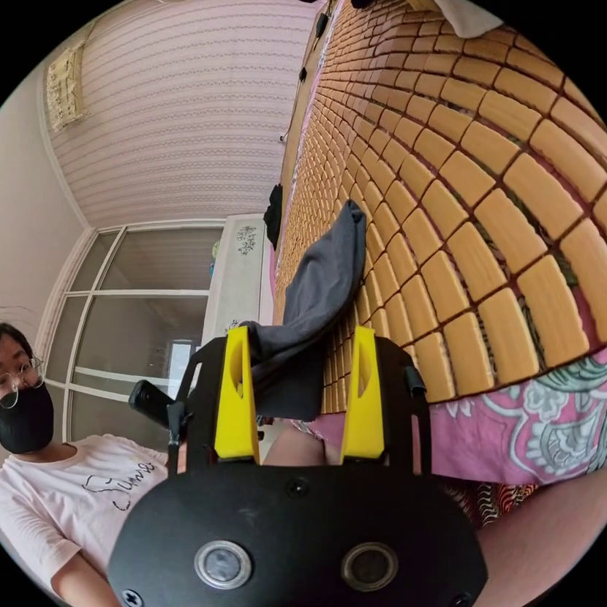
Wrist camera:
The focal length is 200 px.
1. How far is the spot at column 218, row 319 from where the picture was taken?
1.66 m from the camera.
2. Say which is nearer to the lens: the spot at column 161, row 227 or the spot at column 170, row 171.
The spot at column 170, row 171, by the look of it.
3. What distance is the spot at column 212, row 318 from the camera at?
The camera is 1.66 m from the spot at column 212, row 318.
4. Depth reading at the spot at column 153, row 208?
Somewhere near 1.88 m.
5. What is the distance between the camera and the spot at column 115, row 277?
Looks like 1.73 m.
6. Work out how far the spot at column 241, row 228 is from the camera's viewpoint.
Roughly 2.11 m.
7. I'm wondering how far the spot at column 218, row 319 is from the spot at column 170, row 171.
I get 1.62 m.
